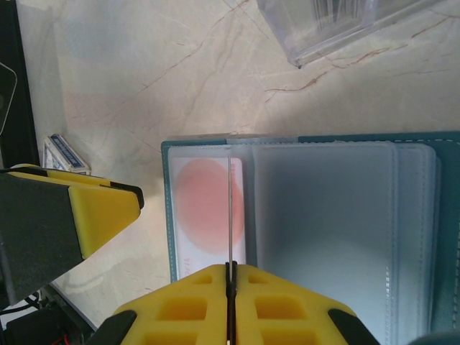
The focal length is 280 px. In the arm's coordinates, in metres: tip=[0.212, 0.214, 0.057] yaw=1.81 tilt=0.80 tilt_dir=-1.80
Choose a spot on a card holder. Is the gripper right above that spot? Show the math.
Card holder: pixel (345, 216)
Where the gripper would land: (297, 243)
Gap right in the picture ≈ 0.021 m
Gap up in the picture ≈ 0.017 m
Picture right, in the arm's axes = (cos(yaw), sin(yaw)) = (cos(1.81), sin(1.81)) = (-0.237, 0.972)
Picture up, in the arm's axes = (-sin(yaw), cos(yaw)) = (-0.972, -0.237)
Move = gap right × picture right + gap up × picture up = 0.021 × (-0.237, 0.972) + 0.017 × (-0.972, -0.237) = (-0.022, 0.016) m
Target = tip + move = (0.212, 0.214) + (-0.022, 0.016) = (0.190, 0.230) m
Distance to move = √((-0.022)² + 0.016²) = 0.027 m
Lined up (within 0.02 m)? 0.027 ≥ 0.02, so no
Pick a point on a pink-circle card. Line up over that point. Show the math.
Pink-circle card: pixel (203, 205)
Where the gripper would land: (297, 243)
Gap right in the picture ≈ -0.059 m
Gap up in the picture ≈ 0.008 m
Picture right, in the arm's axes = (cos(yaw), sin(yaw)) = (cos(1.81), sin(1.81)) = (-0.237, 0.972)
Picture up, in the arm's axes = (-sin(yaw), cos(yaw)) = (-0.972, -0.237)
Move = gap right × picture right + gap up × picture up = -0.059 × (-0.237, 0.972) + 0.008 × (-0.972, -0.237) = (0.006, -0.059) m
Target = tip + move = (0.212, 0.214) + (0.006, -0.059) = (0.218, 0.155) m
Distance to move = √(0.006² + (-0.059)²) = 0.059 m
Lined up before moving (within 0.02 m)? 0.059 ≥ 0.02, so no
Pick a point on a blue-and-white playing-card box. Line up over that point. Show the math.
Blue-and-white playing-card box: pixel (65, 154)
Where the gripper would land: (297, 243)
Gap right in the picture ≈ -0.270 m
Gap up in the picture ≈ 0.031 m
Picture right, in the arm's axes = (cos(yaw), sin(yaw)) = (cos(1.81), sin(1.81)) = (-0.237, 0.972)
Picture up, in the arm's axes = (-sin(yaw), cos(yaw)) = (-0.972, -0.237)
Move = gap right × picture right + gap up × picture up = -0.270 × (-0.237, 0.972) + 0.031 × (-0.972, -0.237) = (0.034, -0.270) m
Target = tip + move = (0.212, 0.214) + (0.034, -0.270) = (0.246, -0.056) m
Distance to move = √(0.034² + (-0.270)²) = 0.272 m
Lined up before moving (within 0.02 m)? 0.272 ≥ 0.02, so no
